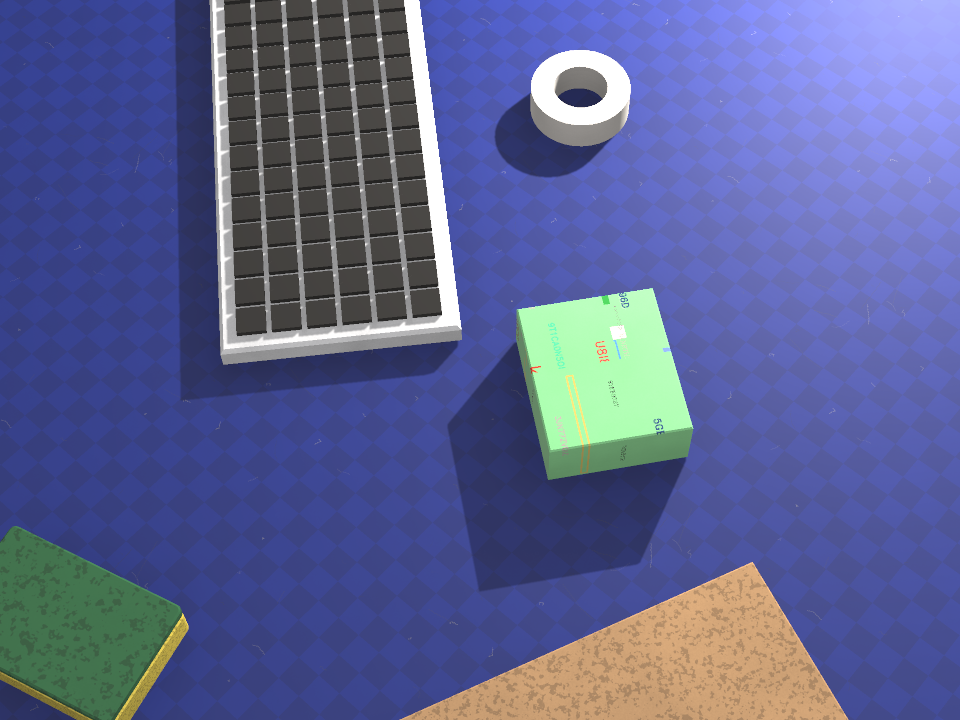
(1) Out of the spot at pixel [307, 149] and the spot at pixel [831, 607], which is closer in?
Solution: the spot at pixel [831, 607]
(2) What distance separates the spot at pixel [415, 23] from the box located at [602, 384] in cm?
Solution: 29.0 centimeters
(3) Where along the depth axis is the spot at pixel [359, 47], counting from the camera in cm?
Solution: 95.1 centimeters
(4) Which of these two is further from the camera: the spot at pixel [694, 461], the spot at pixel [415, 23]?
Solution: the spot at pixel [415, 23]
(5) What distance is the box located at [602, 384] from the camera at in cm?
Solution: 80.5 centimeters
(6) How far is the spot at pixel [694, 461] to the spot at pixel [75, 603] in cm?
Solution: 31.9 centimeters
